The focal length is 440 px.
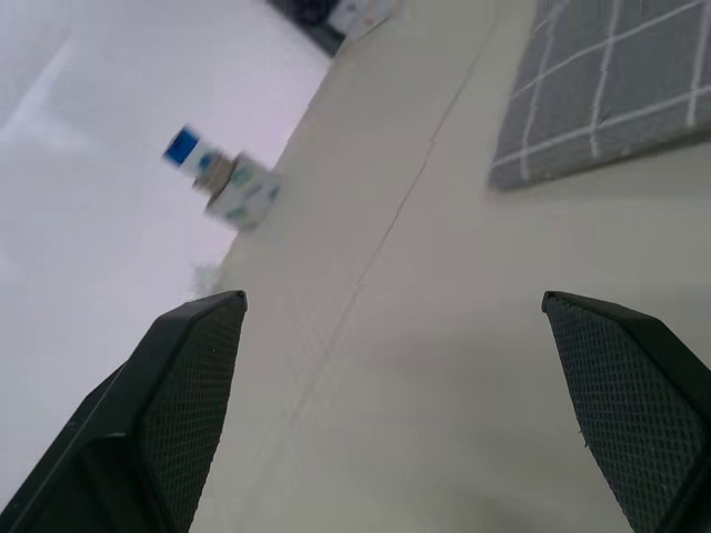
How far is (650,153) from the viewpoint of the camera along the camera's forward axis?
163 mm

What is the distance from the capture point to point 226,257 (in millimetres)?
619

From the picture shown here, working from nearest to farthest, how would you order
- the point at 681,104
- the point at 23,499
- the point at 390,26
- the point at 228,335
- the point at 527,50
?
the point at 23,499 → the point at 228,335 → the point at 681,104 → the point at 527,50 → the point at 390,26

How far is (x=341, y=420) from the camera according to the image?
9.22 inches

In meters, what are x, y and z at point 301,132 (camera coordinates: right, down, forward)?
(-0.077, -0.198, 0.632)

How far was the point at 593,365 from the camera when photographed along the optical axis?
82mm

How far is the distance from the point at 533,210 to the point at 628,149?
0.148 feet

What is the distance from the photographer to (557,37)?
229 millimetres

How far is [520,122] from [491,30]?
0.478 ft

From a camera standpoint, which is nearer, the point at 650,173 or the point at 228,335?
the point at 228,335

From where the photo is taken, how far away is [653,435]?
67mm

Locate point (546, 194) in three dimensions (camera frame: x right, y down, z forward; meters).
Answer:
(0.086, -0.034, 0.197)

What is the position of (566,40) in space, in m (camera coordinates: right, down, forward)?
(0.108, -0.117, 0.220)

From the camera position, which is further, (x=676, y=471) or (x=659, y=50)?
(x=659, y=50)

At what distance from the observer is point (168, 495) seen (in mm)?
63

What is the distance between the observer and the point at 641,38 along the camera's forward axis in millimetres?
178

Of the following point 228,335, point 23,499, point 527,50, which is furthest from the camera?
point 527,50

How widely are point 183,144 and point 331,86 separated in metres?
0.231

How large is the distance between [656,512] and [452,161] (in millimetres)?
237

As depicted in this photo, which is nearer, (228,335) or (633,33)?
(228,335)

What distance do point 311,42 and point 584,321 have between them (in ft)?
2.527

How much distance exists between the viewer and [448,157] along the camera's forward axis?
0.931 feet

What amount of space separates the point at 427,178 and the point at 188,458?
253mm
